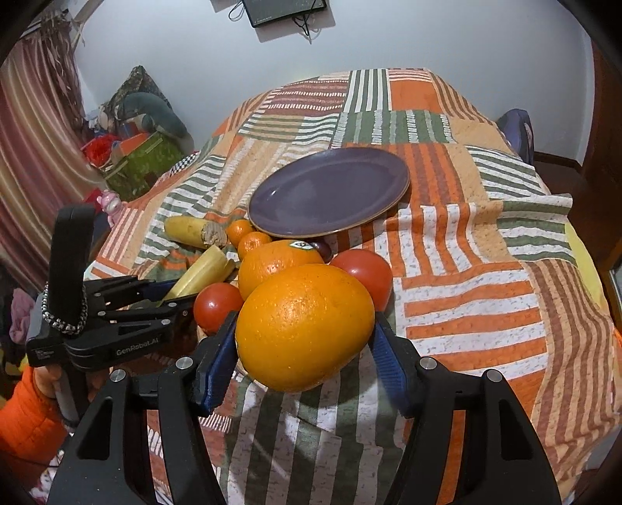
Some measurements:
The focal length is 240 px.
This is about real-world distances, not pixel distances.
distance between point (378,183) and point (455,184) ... 9.3 cm
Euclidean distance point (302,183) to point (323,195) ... 4.2 cm
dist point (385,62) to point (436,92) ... 80.4 cm
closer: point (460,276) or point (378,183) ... Point (460,276)
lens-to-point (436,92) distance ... 40.2 cm
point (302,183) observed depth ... 30.3 cm
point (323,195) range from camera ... 27.8 cm
